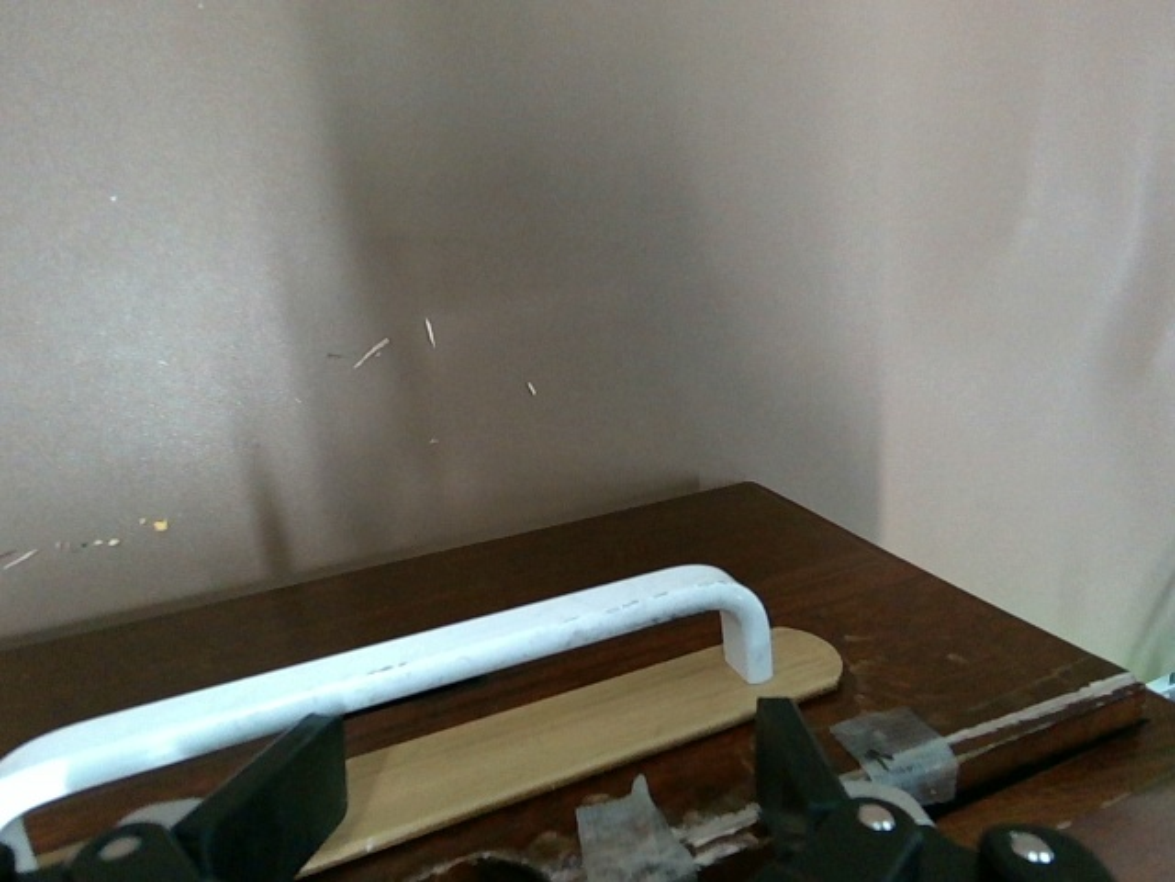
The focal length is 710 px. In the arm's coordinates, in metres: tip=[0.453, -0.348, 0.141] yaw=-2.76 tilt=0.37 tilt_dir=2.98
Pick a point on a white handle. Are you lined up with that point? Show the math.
White handle: pixel (96, 752)
Where the gripper would land: (454, 504)
Error right in the image ≈ -0.084 m
Error up in the image ≈ 0.022 m (as if seen from straight overhead; perspective puts the point's pixel below the landing spot)
Image right, in the arm's axes = (cos(yaw), sin(yaw)) = (cos(-2.76), sin(-2.76)) = (-0.928, -0.372)
Image up, in the arm's axes = (-sin(yaw), cos(yaw)) = (0.372, -0.928)
Move = error right × image right + error up × image up = -0.084 × (-0.928, -0.372) + 0.022 × (0.372, -0.928) = (0.086, 0.011) m
Goal = tip + move = (0.453, -0.348) + (0.086, 0.011) = (0.539, -0.337) m
Distance to move = √(0.086² + 0.011²) = 0.087 m
Lined up (within 0.02 m)? 0.087 ≥ 0.02, so no
